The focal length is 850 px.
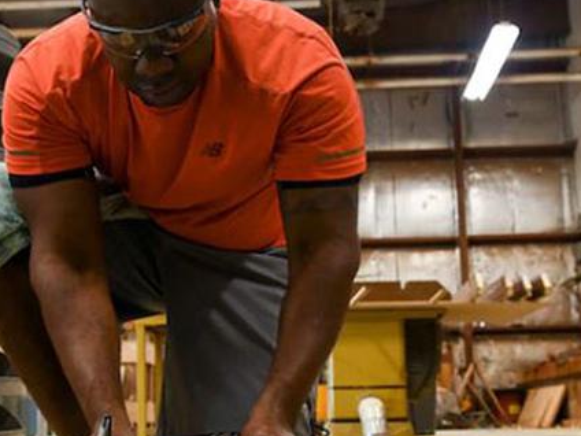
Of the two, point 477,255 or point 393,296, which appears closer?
point 393,296

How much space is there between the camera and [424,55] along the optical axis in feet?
35.6

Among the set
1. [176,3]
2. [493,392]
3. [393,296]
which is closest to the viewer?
[176,3]

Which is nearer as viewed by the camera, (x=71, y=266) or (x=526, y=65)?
(x=71, y=266)

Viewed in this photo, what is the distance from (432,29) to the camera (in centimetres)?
1149

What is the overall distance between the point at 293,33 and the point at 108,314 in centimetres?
60

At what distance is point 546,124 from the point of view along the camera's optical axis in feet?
40.5

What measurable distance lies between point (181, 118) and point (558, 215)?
36.5 ft

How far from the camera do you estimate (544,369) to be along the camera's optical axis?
10678mm

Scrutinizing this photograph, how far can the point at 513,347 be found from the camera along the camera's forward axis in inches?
452

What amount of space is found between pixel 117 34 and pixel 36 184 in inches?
14.9

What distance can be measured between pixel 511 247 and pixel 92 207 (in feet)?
35.6

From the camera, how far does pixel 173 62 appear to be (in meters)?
1.34

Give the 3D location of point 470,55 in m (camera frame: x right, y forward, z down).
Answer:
(2.05, 10.04, -1.85)

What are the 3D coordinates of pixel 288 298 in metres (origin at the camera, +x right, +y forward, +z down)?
(0.00, 1.44, 0.14)

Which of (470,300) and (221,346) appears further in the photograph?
(470,300)

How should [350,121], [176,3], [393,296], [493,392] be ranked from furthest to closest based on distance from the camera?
[493,392] > [393,296] > [350,121] > [176,3]

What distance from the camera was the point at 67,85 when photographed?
1.47 m

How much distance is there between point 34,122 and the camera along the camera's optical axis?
4.92 ft

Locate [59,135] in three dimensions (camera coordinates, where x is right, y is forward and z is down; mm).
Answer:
(-419, 1519, -151)

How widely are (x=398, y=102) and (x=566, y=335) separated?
3.96 m

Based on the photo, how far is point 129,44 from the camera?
130cm

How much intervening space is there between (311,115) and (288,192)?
0.14 meters
